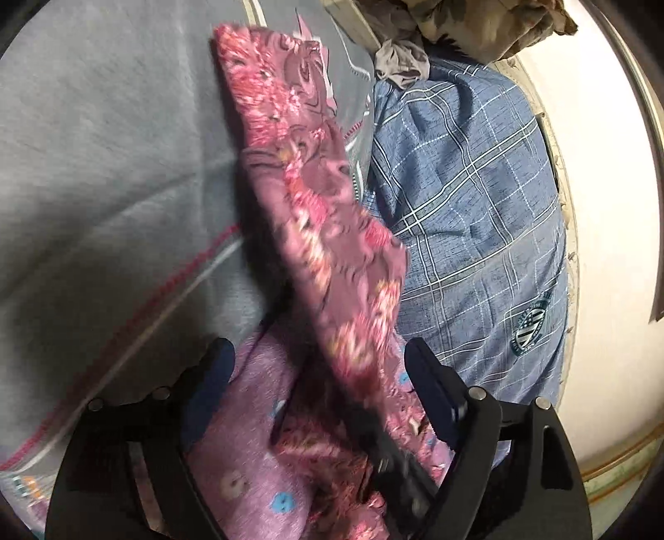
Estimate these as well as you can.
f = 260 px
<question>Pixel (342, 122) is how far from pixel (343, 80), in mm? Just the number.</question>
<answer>45</answer>
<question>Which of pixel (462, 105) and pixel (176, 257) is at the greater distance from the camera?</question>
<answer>pixel (462, 105)</answer>
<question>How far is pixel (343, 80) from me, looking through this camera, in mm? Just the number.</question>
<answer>176</answer>
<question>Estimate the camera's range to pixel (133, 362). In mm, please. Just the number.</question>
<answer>66</answer>
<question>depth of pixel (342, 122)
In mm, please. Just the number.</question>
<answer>184</answer>
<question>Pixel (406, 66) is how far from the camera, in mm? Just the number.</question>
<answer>288</answer>
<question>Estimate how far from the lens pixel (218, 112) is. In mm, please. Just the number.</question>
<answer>72</answer>
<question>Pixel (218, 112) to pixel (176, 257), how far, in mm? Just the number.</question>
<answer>52</answer>
